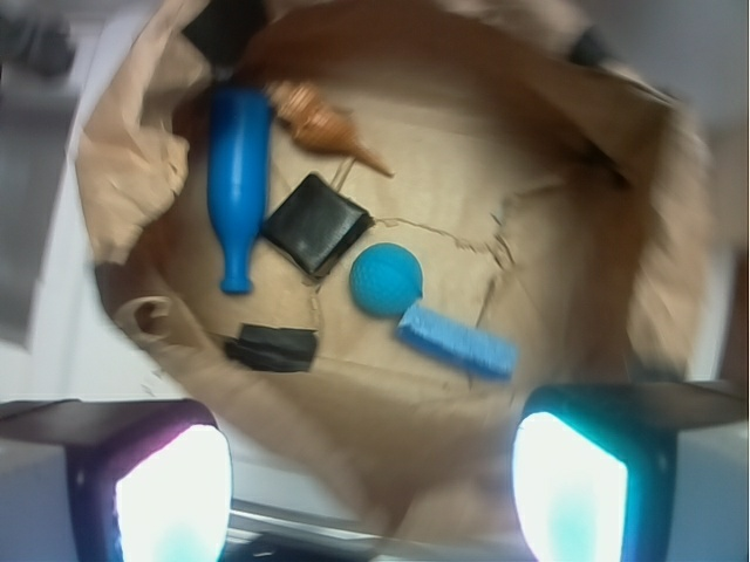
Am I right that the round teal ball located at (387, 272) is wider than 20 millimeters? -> yes
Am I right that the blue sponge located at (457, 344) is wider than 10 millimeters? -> yes
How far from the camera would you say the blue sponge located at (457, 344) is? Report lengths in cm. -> 21.1
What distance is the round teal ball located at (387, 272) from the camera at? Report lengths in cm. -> 20.6
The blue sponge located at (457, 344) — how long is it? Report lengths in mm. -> 67
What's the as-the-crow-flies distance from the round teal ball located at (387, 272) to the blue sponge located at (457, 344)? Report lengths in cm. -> 5.6
